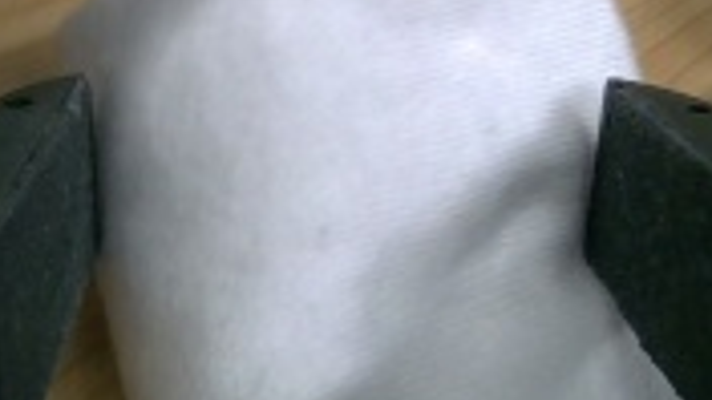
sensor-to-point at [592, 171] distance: 104 millimeters
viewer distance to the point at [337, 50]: 98 millimeters
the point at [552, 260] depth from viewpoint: 103 millimeters
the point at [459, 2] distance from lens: 106 millimeters
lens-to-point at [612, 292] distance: 101 millimeters
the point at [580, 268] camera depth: 104 millimeters
